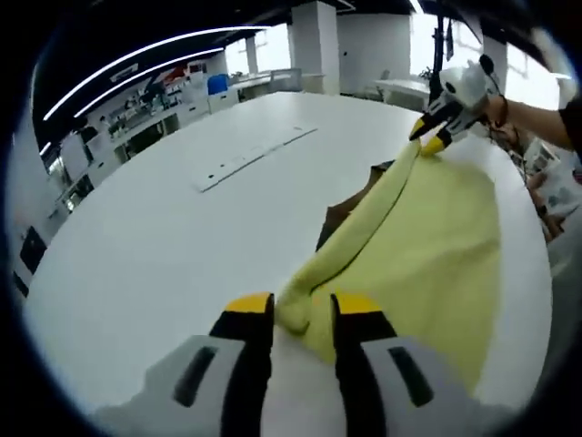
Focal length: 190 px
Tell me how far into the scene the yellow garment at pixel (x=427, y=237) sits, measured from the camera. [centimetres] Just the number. 16.9
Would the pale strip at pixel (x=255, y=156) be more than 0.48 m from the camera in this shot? No.
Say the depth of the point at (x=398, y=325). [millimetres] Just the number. 114
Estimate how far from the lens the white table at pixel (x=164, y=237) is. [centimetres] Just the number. 21.4
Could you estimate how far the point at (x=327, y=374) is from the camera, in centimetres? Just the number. 10.1
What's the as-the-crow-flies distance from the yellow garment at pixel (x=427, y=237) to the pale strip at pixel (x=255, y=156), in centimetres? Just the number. 31.0
